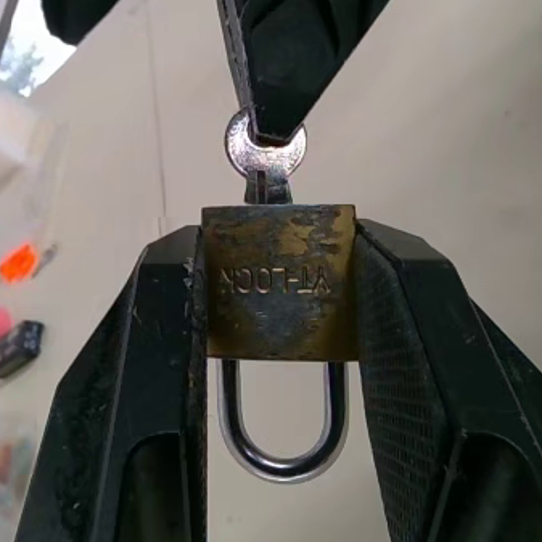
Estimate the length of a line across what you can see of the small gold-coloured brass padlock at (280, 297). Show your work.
Real span: about 2.3 cm
Opposite edges: (278, 206), (282, 359)
Span in pixels = sqrt((282 - 278)^2 + (359 - 206)^2) = 153 px
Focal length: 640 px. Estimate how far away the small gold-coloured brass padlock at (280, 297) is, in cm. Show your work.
Distance from the camera = focal length * real span / span in pixels = 640 * 2.3 / 153 = 9.6 cm
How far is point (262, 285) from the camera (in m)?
0.10
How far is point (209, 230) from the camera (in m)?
0.10
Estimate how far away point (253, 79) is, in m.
0.10
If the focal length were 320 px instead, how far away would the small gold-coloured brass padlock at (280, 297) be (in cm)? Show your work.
Distance from the camera = focal length * real span / span in pixels = 320 * 2.3 / 153 = 4.8 cm
